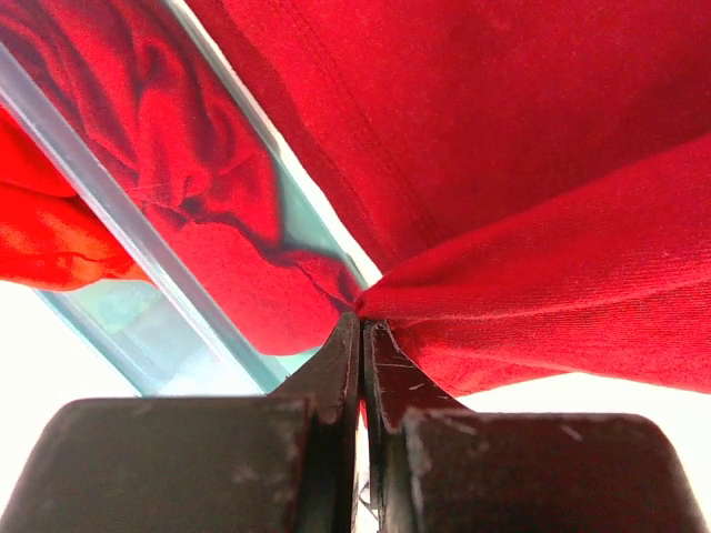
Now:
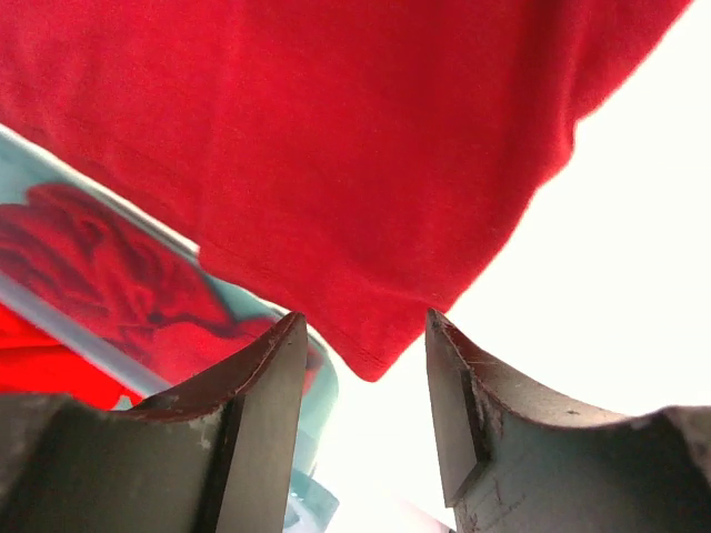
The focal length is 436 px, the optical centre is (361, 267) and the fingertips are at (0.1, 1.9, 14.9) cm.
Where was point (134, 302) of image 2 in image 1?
[178, 181]
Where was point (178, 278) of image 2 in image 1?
[245, 168]
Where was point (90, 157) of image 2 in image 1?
out of view
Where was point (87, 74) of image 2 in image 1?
out of view
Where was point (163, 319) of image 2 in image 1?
[204, 211]
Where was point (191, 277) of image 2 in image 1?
[263, 173]
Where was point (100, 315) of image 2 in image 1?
[127, 179]
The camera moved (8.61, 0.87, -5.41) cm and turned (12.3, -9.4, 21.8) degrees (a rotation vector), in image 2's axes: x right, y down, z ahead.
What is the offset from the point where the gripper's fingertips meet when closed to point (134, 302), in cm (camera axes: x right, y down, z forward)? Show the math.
Same point in image 1: (178, 181)
Lens distortion: small
Without the rotation = (178, 181) rotated by (-12.3, 9.4, -21.8) degrees = (256, 332)
Shift in x = 256 - 134 = 122 px
Pixels from centre = 256 - 361 = -105 px
Depth = (focal length × move right - pixels from centre × move ahead) / shift = (436 × 8.61 - (-105) × (-5.41)) / 122 = (3753.96 - 568.05) / 122 = 3185.91 / 122 = 26.1 cm
Right of the camera = (x - centre x) × depth / focal length = (134 - 361) × 26.1 / 436 = -13.6 cm
Down from the camera = (y - centre y) × depth / focal length = (302 - 267) × 26.1 / 436 = 2.1 cm
From the fingertips = (right, down, depth) - fingertips = (-13.6, 2.1, 26.1) - (0.1, 1.9, 14.9) = (-13.7, 0.2, 11.2) cm
Would the fingertips close on that exact spot? no
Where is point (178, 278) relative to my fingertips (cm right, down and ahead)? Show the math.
Same point in image 1: (245, 168)
Lens distortion: small
Without the rotation = (245, 168) rotated by (-12.3, 9.4, -21.8) degrees = (309, 297)
Shift in x = 309 - 178 = 131 px
Pixels from centre = 309 - 361 = -52 px
Depth = (focal length × move right - pixels from centre × move ahead) / shift = (436 × 8.61 - (-52) × (-5.41)) / 131 = (3753.96 - 281.32) / 131 = 3472.64 / 131 = 26.5 cm
Right of the camera = (x - centre x) × depth / focal length = (178 - 361) × 26.5 / 436 = -11.1 cm
Down from the camera = (y - centre y) × depth / focal length = (278 - 267) × 26.5 / 436 = 0.7 cm
From the fingertips = (right, down, depth) - fingertips = (-11.1, 0.7, 26.5) - (0.1, 1.9, 14.9) = (-11.2, -1.2, 11.6) cm
Would the fingertips close on that exact spot? no
